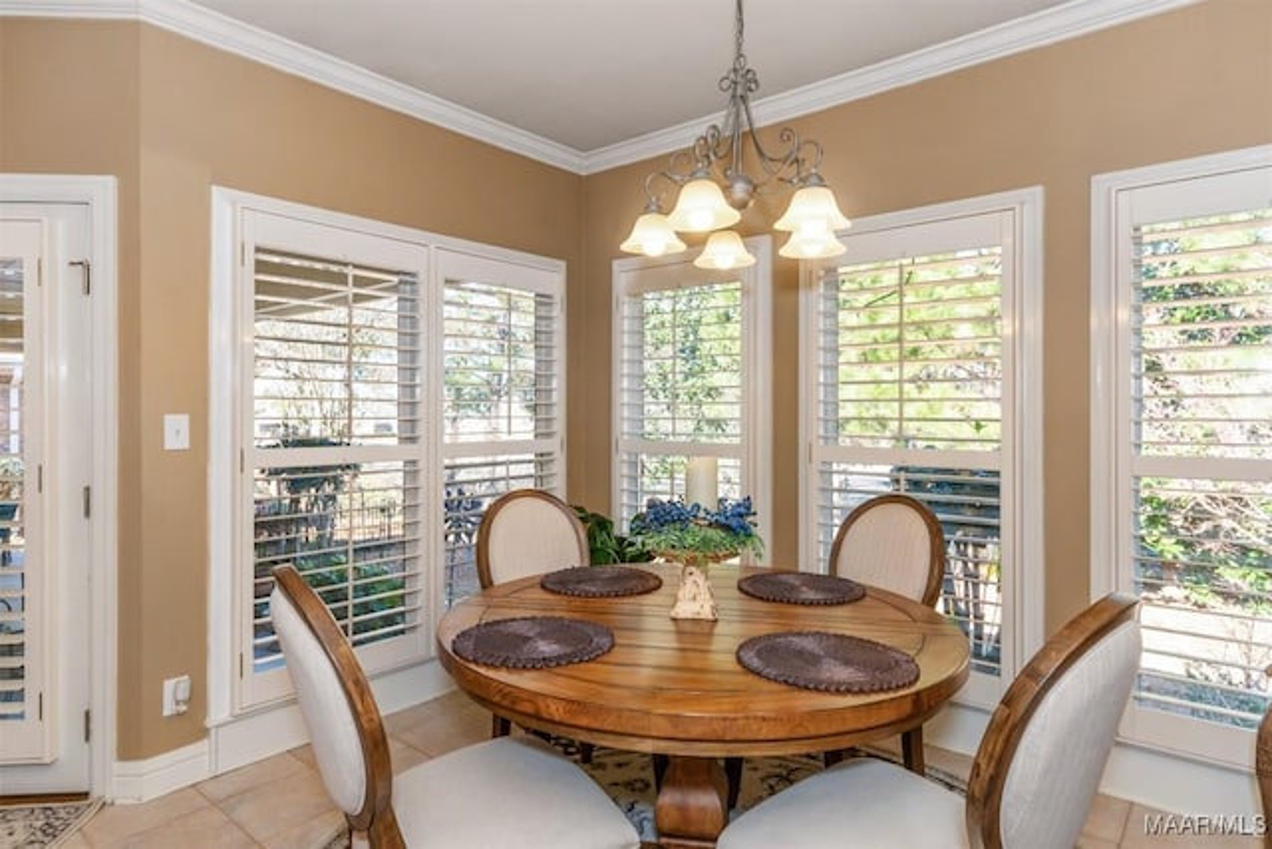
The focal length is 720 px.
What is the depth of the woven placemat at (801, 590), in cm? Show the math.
Edges: (737, 584), (865, 593)
Physical size ≈ 39.3 cm
Size in the image = √((865 − 737)² + (593 − 584)²) = 128 px
Depth = focal length × physical size / size in the image = 720 × 39.3 / 128 = 221.1 cm
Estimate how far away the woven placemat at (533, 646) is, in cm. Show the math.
Edges: (450, 643), (614, 643)
Physical size ≈ 38.3 cm
Size in the image = 614 − 450 = 164 px
Depth = focal length × physical size / size in the image = 720 × 38.3 / 164 = 168.1 cm
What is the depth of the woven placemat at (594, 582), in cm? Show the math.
Edges: (540, 583), (662, 579)
Physical size ≈ 38.9 cm
Size in the image = √((662 − 540)² + (583 − 579)²) = 122 px
Depth = focal length × physical size / size in the image = 720 × 38.9 / 122 = 229.6 cm
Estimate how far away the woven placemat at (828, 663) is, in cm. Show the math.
Edges: (735, 651), (920, 673)
Physical size ≈ 40.0 cm
Size in the image = √((920 − 735)² + (673 − 651)²) = 186 px
Depth = focal length × physical size / size in the image = 720 × 40.0 / 186 = 154.8 cm
